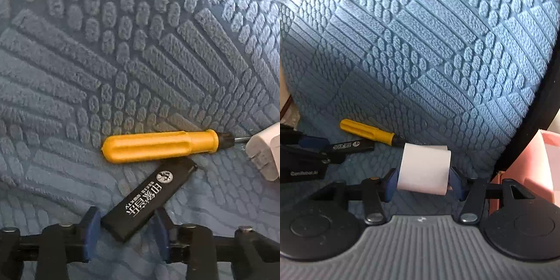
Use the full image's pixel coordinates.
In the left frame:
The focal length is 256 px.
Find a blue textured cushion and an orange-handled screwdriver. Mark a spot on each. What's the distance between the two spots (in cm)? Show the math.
Blue textured cushion: pixel (128, 42), depth ≈ 11.1 cm
Orange-handled screwdriver: pixel (159, 146), depth ≈ 16.6 cm
Gap across the image ≈ 5.1 cm
Depth gap = 16.6 − 11.1 = 5.5 cm
Distance = √(gap across the image² + depth gap²) = √(5.1² + 5.5²) = 7.5 cm
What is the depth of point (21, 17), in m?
0.083
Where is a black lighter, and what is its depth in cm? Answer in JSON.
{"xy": [149, 199], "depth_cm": 15.9}
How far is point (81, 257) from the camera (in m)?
0.092
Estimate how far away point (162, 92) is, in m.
0.142
